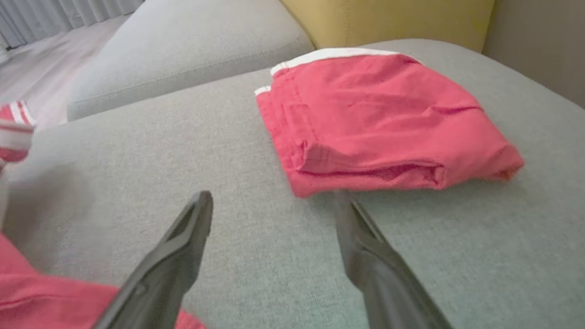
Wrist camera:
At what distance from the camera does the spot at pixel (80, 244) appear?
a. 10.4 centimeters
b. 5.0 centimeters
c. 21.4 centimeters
c
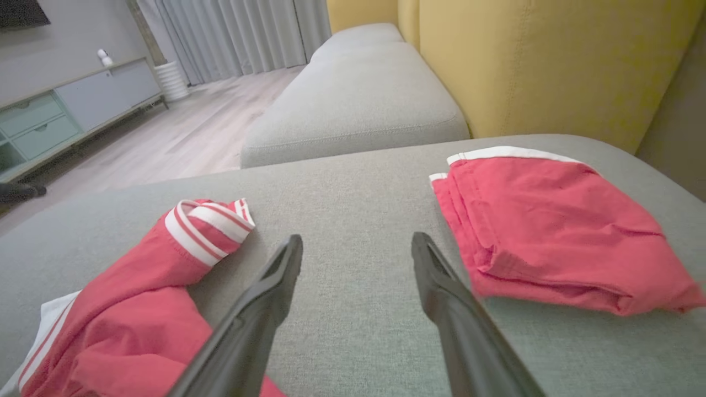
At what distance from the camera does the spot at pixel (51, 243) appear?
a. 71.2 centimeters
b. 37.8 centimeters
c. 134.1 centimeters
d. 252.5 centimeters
b
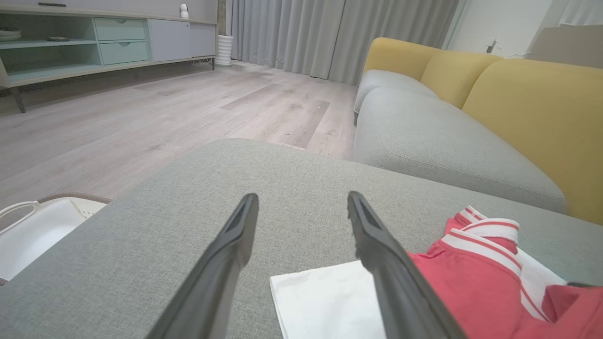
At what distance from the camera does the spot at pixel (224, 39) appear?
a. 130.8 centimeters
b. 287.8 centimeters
b
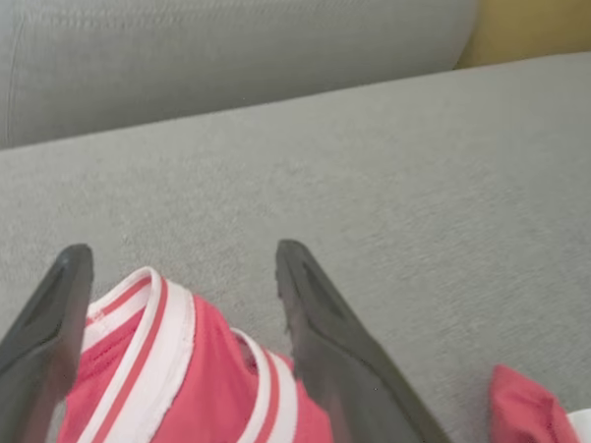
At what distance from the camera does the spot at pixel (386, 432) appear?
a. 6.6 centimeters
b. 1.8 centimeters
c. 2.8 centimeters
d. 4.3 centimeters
a
